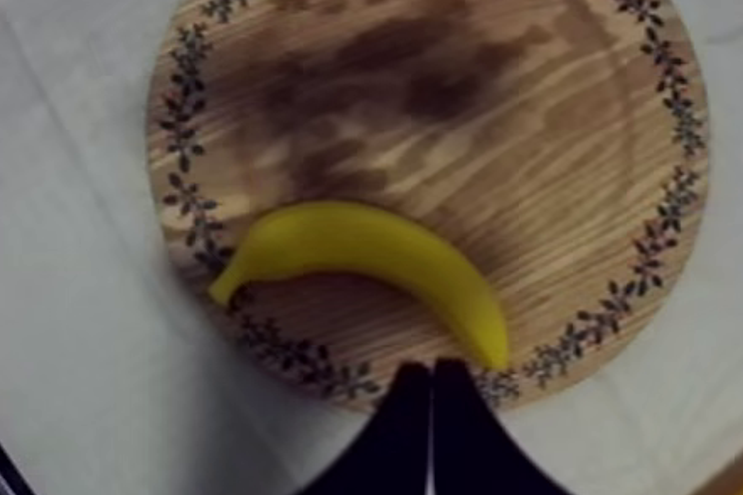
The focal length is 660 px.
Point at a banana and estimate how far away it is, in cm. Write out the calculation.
Position in the image: (326, 236)
Edges: (239, 242), (497, 302)
Size in pixels = sqrt((497 - 239)**2 + (302 - 242)**2) = 265 px
Real size ~ 12.4 cm
Depth = focal length * real size / size in pixels = 660 * 12.4 / 265 = 30.9 cm
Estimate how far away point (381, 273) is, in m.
0.302
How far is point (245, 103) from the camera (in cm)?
31.3
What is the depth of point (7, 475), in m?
0.286
